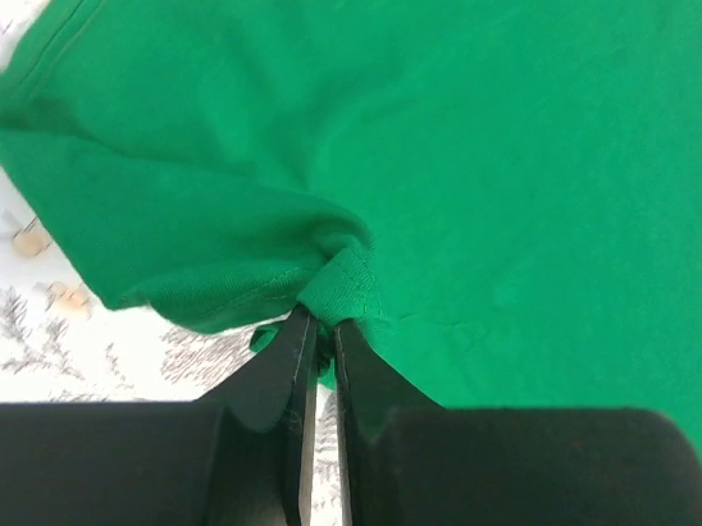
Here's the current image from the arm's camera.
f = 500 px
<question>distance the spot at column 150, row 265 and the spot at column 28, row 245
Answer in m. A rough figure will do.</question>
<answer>about 0.05 m</answer>
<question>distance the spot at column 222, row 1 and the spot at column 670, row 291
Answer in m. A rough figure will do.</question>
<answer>about 0.32 m</answer>
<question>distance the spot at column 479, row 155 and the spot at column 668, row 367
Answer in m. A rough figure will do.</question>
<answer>about 0.21 m</answer>
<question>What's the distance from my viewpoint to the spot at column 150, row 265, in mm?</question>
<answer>about 201 mm</answer>
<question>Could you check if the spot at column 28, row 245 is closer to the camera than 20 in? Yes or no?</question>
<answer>yes</answer>
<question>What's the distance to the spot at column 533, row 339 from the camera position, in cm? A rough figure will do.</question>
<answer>about 31 cm</answer>
